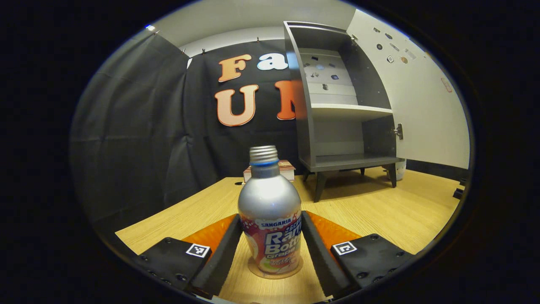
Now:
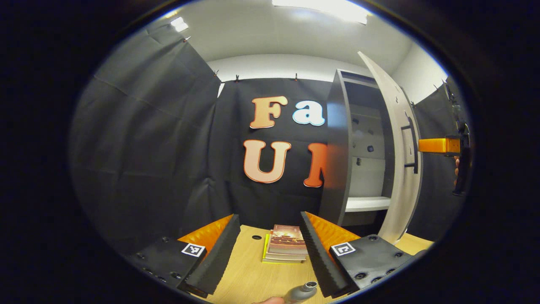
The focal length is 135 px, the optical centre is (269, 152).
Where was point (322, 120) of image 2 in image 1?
[285, 65]
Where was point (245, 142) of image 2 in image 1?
[216, 95]
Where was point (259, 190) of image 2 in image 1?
[235, 134]
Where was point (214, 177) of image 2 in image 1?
[192, 133]
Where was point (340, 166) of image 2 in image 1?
[298, 81]
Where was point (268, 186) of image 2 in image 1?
[243, 127]
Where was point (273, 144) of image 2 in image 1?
[241, 89]
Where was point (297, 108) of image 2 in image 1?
[260, 60]
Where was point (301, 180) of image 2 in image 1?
[274, 114]
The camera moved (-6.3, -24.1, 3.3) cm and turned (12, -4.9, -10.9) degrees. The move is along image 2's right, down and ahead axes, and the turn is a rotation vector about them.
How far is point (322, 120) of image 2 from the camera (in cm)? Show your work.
Match in image 1: (285, 65)
Lens distortion: too large to triangulate
Estimated depth ~ 80.0 cm
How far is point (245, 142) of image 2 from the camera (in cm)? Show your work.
Match in image 1: (216, 95)
Lens distortion: too large to triangulate
Estimated depth ~ 86.1 cm
